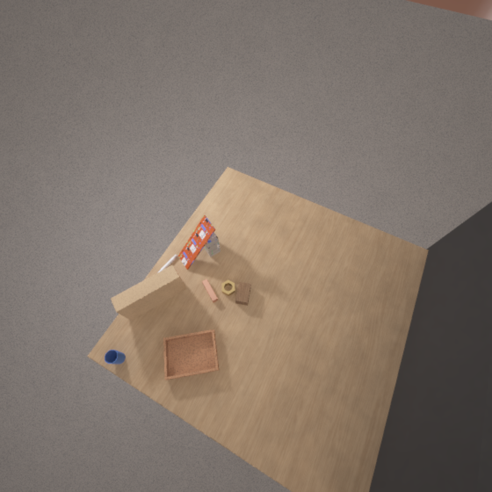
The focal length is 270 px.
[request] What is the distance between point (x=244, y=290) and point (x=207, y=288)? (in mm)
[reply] 109
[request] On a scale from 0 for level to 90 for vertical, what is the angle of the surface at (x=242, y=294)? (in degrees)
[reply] 0
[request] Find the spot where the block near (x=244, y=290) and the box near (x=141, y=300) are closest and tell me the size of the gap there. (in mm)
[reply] 154
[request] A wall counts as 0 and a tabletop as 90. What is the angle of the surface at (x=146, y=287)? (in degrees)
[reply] 90
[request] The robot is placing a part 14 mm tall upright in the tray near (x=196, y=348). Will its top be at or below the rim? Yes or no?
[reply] yes
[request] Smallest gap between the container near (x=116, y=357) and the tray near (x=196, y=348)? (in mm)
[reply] 107
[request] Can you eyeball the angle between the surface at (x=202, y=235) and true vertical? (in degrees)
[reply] 41
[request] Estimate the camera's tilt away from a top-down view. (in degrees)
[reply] 27
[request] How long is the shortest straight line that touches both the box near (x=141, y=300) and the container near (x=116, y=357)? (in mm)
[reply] 84
